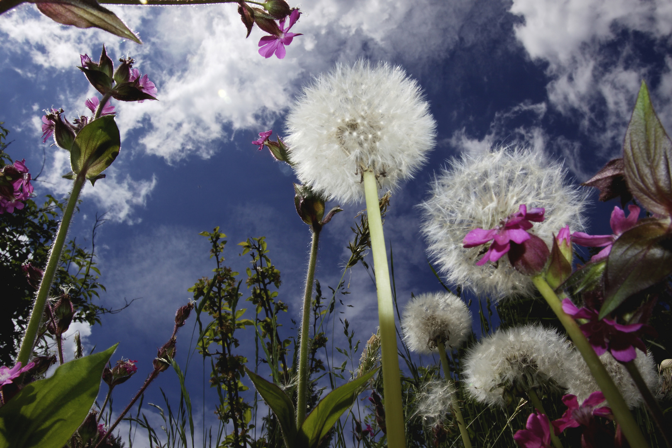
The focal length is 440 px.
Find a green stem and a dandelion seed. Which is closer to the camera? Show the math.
Green stem: at (305, 333), depth ≈ 18.9 cm
Dandelion seed: at (490, 206), depth ≈ 14.5 cm
Depths: 14.5 < 18.9
Closer to the camera: dandelion seed
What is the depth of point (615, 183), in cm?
9.8
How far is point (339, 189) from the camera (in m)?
0.180
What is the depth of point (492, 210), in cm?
14.6
